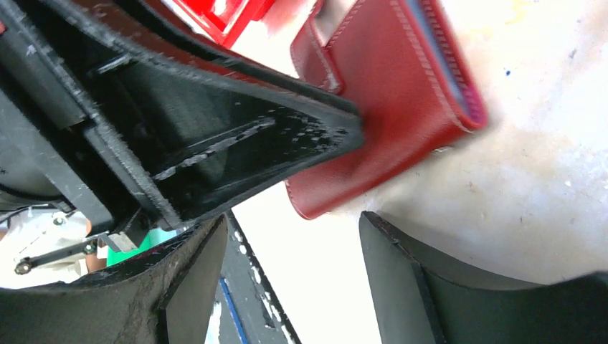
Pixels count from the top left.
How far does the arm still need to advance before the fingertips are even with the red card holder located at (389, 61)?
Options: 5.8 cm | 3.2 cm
3.2 cm
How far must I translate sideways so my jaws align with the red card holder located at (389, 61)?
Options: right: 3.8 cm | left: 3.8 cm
right: 3.8 cm
